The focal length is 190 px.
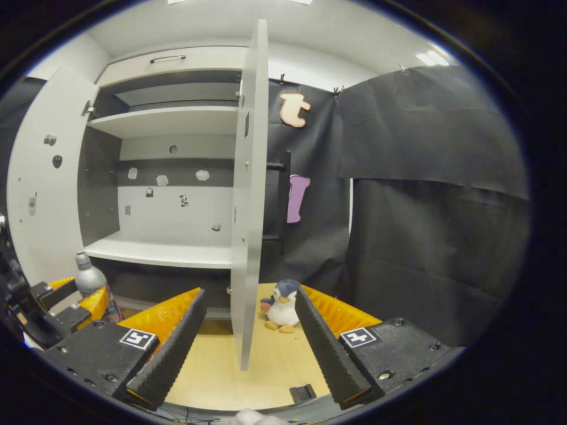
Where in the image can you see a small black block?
(303, 392)

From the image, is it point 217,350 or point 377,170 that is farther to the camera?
point 377,170

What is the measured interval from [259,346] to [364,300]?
0.659 metres

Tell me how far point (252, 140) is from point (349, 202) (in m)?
1.065

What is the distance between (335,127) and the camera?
1061mm

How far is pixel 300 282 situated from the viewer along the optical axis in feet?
3.843

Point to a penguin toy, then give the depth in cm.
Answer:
[281, 304], 59.3 cm

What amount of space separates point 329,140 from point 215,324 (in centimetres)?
122.3

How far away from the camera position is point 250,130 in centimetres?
20.1

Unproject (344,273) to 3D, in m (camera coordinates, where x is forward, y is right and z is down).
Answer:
(1.109, 0.400, 0.425)

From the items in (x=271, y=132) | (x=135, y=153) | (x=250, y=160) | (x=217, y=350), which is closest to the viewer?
(x=250, y=160)

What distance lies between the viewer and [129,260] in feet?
1.238

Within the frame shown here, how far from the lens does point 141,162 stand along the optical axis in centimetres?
56.0

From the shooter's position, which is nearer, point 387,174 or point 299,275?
point 387,174

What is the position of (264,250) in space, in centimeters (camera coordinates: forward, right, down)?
(105.3, -10.5, 24.6)

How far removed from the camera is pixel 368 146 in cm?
87.3

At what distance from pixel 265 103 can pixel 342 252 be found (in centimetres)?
116.9

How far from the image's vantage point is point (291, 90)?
0.950 meters

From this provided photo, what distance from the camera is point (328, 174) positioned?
1092mm

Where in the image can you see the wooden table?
[222,378]
